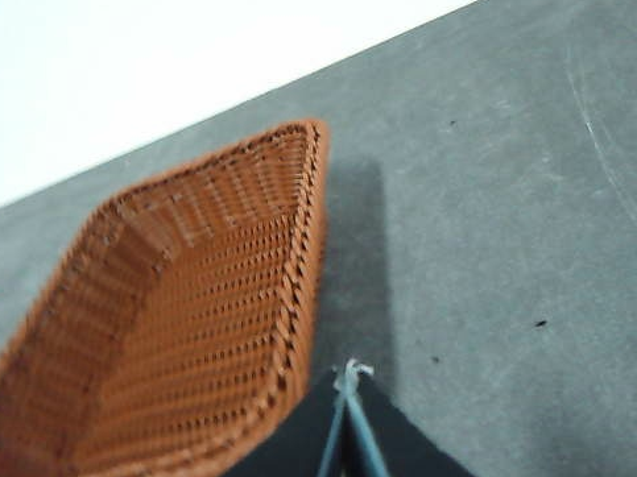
1. Is the point at [42, 314] less than 20 centimetres from the camera?
No
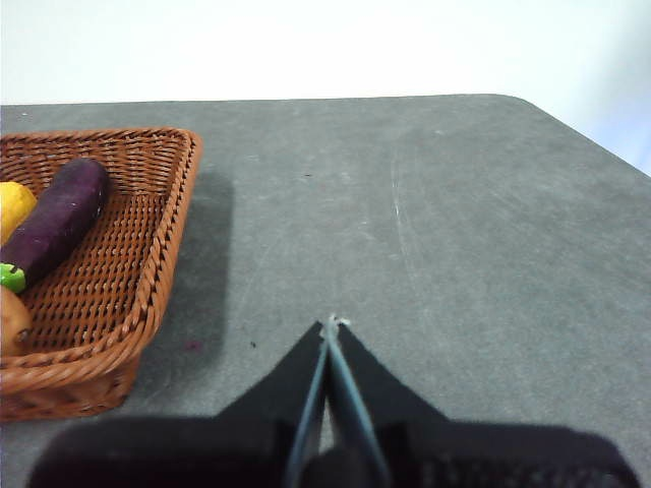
2. Is the dark purple eggplant near [59, 219] less than 40 centimetres from the camera?
Yes
